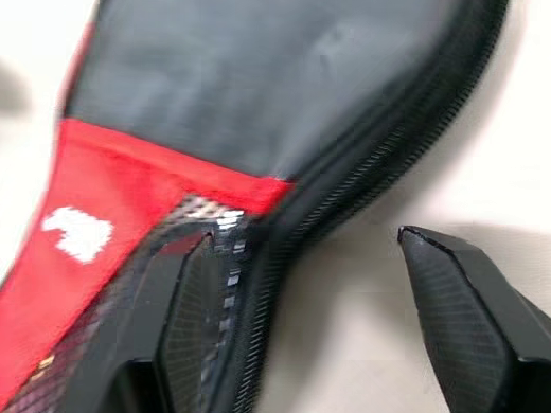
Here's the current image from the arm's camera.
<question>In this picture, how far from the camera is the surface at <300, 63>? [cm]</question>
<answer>About 12.8 cm.</answer>
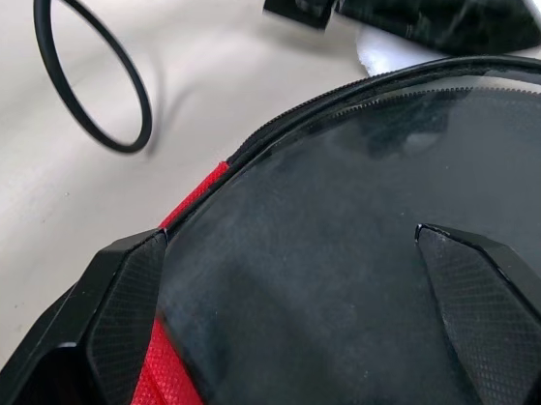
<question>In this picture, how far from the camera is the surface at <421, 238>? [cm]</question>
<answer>About 9.9 cm.</answer>
